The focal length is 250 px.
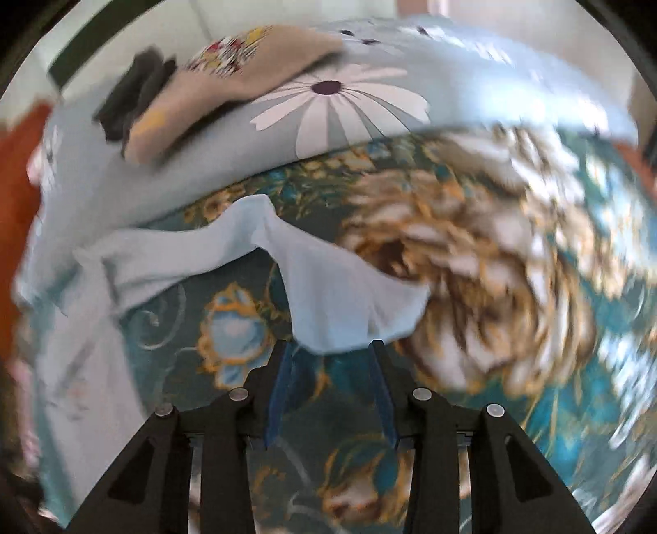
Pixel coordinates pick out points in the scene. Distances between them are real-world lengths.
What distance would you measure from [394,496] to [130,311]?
329 mm

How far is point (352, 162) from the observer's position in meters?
0.241

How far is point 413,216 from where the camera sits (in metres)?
0.203

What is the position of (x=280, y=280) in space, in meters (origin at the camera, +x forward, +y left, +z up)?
(0.209, 0.039, 0.004)

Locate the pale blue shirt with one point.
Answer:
(328, 295)

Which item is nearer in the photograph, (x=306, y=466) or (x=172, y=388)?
(x=306, y=466)

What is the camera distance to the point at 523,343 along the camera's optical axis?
145 mm

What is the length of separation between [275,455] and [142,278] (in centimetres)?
23.9

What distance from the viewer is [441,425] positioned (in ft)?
0.207

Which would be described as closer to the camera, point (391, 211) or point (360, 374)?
point (360, 374)

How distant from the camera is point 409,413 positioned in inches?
2.91

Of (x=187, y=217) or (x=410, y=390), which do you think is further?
(x=187, y=217)

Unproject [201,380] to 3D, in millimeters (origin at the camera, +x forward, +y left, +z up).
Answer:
(194, 111, -84)

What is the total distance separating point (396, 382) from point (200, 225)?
0.266m

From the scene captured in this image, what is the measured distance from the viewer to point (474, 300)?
165 millimetres

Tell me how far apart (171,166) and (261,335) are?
25.6 centimetres

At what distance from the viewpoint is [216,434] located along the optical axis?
0.060 metres

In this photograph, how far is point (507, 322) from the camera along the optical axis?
0.153 m

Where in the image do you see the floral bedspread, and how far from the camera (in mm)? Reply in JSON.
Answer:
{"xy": [492, 267], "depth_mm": 171}
